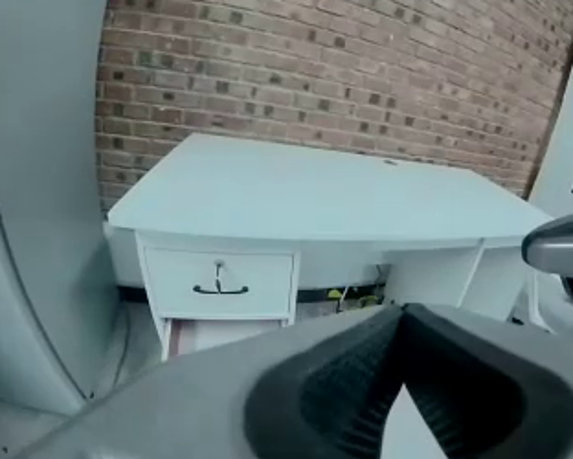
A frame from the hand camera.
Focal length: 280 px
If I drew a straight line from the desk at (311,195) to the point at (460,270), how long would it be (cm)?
52.0 centimetres.

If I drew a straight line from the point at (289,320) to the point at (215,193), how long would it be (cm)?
34.5 centimetres.

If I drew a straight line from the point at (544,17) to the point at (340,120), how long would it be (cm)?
122.5 centimetres.

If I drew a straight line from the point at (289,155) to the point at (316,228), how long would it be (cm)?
45.7 centimetres.

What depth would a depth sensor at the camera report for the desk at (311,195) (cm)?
66.2 centimetres.

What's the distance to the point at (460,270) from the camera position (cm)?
74.6 centimetres.

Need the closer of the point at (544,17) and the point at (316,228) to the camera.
The point at (316,228).

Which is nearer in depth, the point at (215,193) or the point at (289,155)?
The point at (215,193).

